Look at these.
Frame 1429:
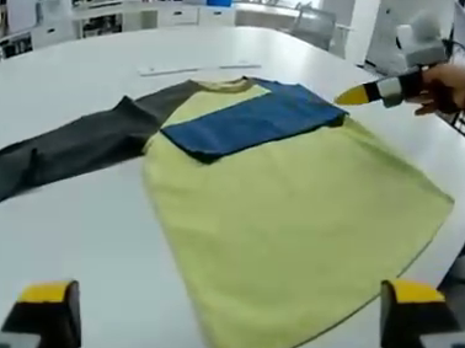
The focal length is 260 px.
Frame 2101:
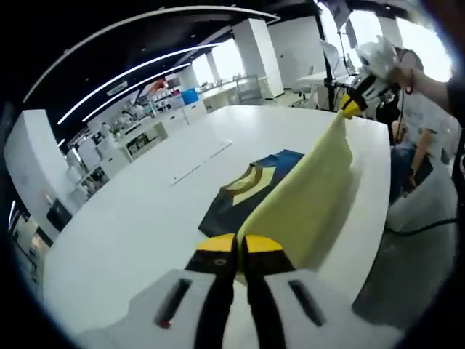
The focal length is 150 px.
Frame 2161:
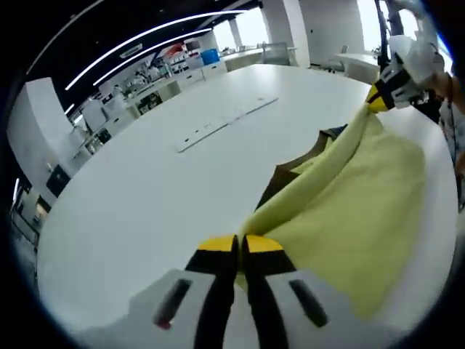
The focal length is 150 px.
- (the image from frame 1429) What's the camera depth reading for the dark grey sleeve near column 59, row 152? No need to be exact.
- 271 millimetres.
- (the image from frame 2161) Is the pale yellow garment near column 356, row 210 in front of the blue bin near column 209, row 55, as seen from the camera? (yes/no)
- Yes.
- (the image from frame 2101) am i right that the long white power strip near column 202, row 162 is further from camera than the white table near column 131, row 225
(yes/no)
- Yes.
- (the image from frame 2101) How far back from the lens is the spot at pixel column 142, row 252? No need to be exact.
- 297 millimetres.
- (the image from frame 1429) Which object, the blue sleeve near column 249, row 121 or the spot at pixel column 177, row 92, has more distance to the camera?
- The spot at pixel column 177, row 92.
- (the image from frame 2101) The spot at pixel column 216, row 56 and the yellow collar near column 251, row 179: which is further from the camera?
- The spot at pixel column 216, row 56.
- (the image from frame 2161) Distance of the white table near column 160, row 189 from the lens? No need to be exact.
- 245 millimetres.
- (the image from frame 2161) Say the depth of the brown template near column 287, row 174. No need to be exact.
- 197 millimetres.
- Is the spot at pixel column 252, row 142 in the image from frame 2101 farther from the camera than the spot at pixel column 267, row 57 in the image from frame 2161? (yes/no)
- No.
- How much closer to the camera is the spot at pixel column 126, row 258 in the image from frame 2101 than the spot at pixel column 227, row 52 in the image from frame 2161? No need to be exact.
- 3414 millimetres.
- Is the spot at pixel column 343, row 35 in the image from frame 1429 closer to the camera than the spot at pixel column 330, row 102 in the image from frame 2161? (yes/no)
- No.
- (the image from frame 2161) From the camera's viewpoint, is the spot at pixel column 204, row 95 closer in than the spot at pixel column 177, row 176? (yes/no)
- No.
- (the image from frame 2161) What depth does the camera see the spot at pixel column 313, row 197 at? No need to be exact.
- 152 millimetres.
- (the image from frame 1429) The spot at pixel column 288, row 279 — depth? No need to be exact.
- 192 millimetres.
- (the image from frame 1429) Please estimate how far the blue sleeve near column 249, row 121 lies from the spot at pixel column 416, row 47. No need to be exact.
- 271 millimetres.
